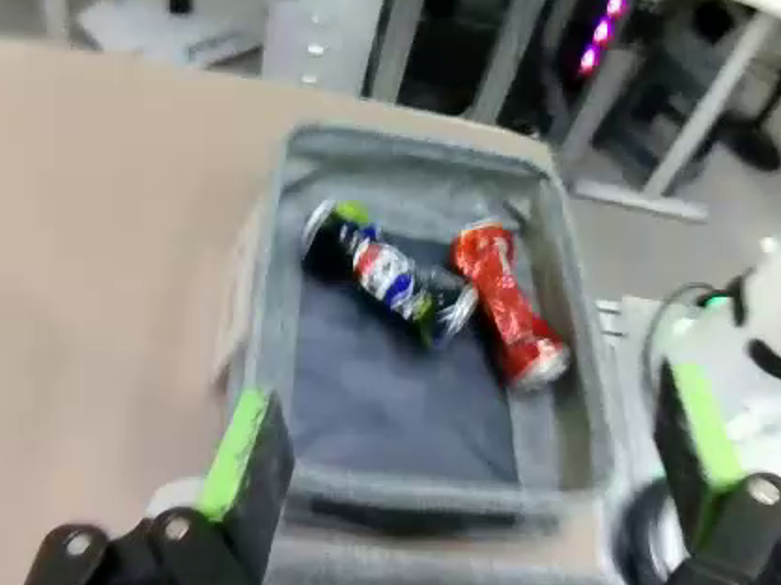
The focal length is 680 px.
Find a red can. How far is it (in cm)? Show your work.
Position in the image: (509, 303)
Edges: (470, 228), (546, 383)
Apparent span = √((546 - 470)² + (383 - 228)²) = 173 px
Physical span ≈ 12.7 cm
Depth = focal length · physical span / apparent span = 680 · 12.7 / 173 = 49.9 cm
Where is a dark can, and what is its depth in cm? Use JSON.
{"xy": [387, 273], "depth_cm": 46.0}
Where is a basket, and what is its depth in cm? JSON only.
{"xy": [421, 150], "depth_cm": 52.3}
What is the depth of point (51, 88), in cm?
57.7
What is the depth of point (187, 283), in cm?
48.0
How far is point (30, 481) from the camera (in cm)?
36.1
